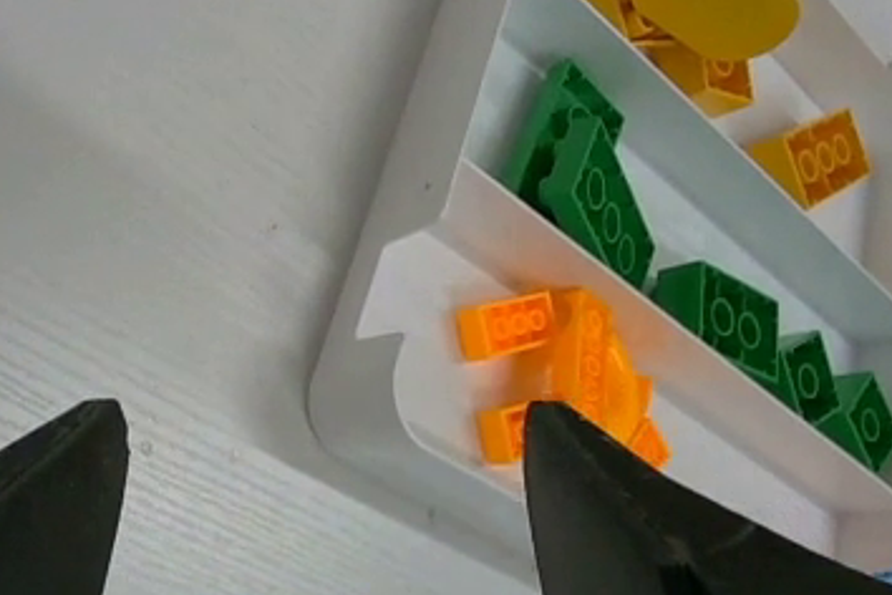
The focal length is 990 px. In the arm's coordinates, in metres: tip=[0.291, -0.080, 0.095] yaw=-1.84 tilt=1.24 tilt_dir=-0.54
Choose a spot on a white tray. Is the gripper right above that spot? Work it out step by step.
White tray: at (855, 268)
Where the gripper would land: (97, 472)
Offset right in the image ≈ 0.292 m
Offset up in the image ≈ 0.093 m
Image right, in the arm's axes = (cos(yaw), sin(yaw)) = (cos(-1.84), sin(-1.84)) = (-0.266, -0.964)
Image up, in the arm's axes = (-sin(yaw), cos(yaw)) = (0.964, -0.266)
Move = offset right * image right + offset up * image up = 0.292 * (-0.266, -0.964) + 0.093 * (0.964, -0.266) = (0.012, -0.306) m
New position = tip + move = (0.291, -0.080) + (0.012, -0.306) = (0.303, -0.386) m
Distance to move = sqrt(0.012^2 + (-0.306)^2) = 0.306 m
Lined up (within 0.02 m)? 0.306 >= 0.02, so no
